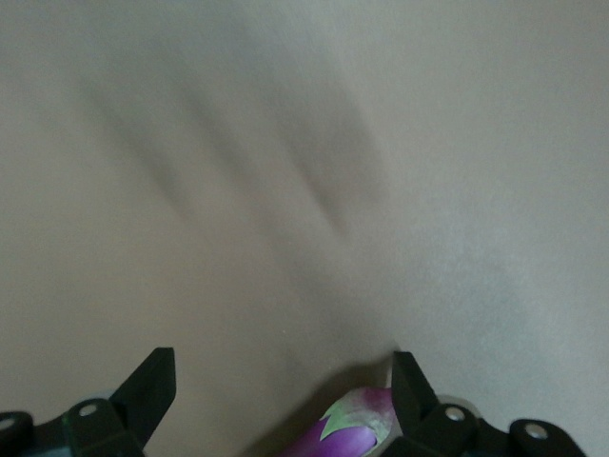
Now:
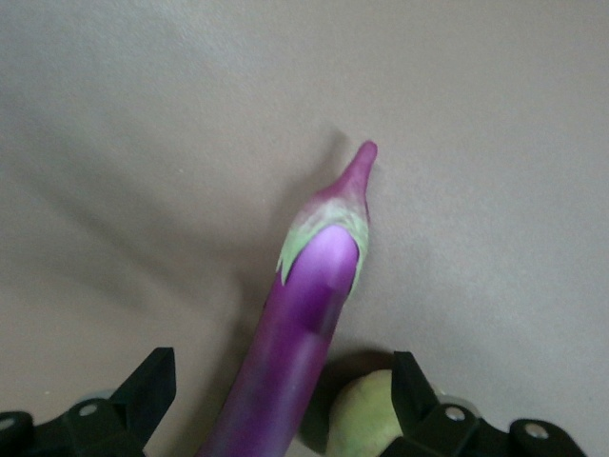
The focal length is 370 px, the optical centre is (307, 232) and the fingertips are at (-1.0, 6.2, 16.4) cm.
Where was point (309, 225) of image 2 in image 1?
[351, 418]
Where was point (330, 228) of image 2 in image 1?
[363, 428]
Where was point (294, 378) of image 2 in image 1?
out of view
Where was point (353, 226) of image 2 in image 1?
[379, 432]
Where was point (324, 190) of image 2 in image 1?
[370, 397]
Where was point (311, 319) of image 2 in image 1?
out of view
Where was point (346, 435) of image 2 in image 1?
out of view
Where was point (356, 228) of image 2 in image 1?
[380, 433]
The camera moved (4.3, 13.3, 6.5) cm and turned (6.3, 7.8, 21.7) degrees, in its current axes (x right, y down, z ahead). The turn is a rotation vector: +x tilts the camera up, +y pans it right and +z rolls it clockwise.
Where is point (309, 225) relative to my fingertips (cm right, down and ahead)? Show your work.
Same point in image 1: (351, 418)
Lens distortion: small
Corrected for the turn = (351, 418) rotated by (-6.3, -7.8, -21.7) degrees = (379, 445)
Shift in y = 445 − 225 = 220 px
Pixels from centre = 445 − 232 = 213 px
Depth = (focal length × move down − pixels from centre × move ahead) / shift = (370 × 13.3 − 213 × 6.5) / 220 = (4921 − 1384.5) / 220 = 3536.5 / 220 = 16.1 cm
Right of the camera = (x − centre x) × depth / focal length = (309 − 307) × 16.1 / 370 = 0.1 cm
Down from the camera = (y − centre y) × depth / focal length = (225 − 232) × 16.1 / 370 = -0.3 cm
Offset = (right, down, depth) − fingertips = (0.1, -0.3, 16.1) − (-1.0, 6.2, 16.4) = (1.1, -6.5, -0.3) cm
If I closed now, would that point be between the fingertips? no
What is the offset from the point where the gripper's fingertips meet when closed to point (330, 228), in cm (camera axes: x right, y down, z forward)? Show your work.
Same point in image 1: (363, 428)
Lens distortion: small
Corrected for the turn = (363, 428) rotated by (-6.3, -7.8, -21.7) degrees = (394, 449)
Shift in y = 449 − 228 = 221 px
Pixels from centre = 449 − 232 = 217 px
Depth = (focal length × move down − pixels from centre × move ahead) / shift = (370 × 13.3 − 217 × 6.5) / 221 = (4921 − 1410.5) / 221 = 3510.5 / 221 = 15.9 cm
Right of the camera = (x − centre x) × depth / focal length = (330 − 307) × 15.9 / 370 = 1.0 cm
Down from the camera = (y − centre y) × depth / focal length = (228 − 232) × 15.9 / 370 = -0.2 cm
Offset = (right, down, depth) − fingertips = (1.0, -0.2, 15.9) − (-1.0, 6.2, 16.4) = (2.0, -6.4, -0.5) cm
If I closed now, would that point be between the fingertips? no
